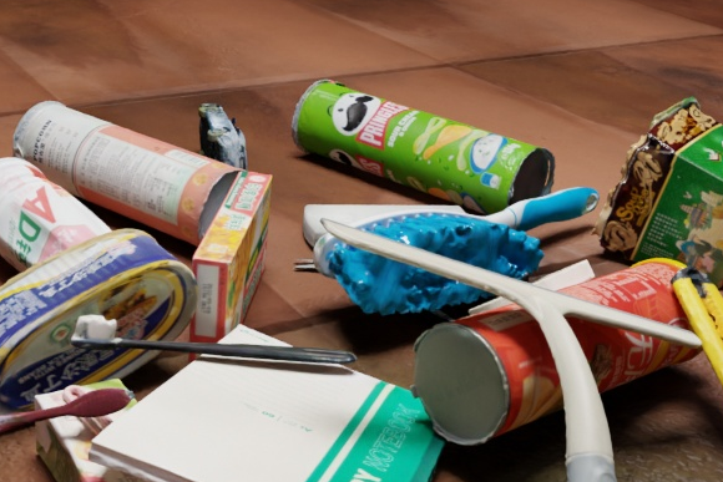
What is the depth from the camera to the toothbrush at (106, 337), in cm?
66.2
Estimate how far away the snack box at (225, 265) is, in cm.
77.9
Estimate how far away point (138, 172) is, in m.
0.893
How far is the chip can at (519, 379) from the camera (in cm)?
68.4
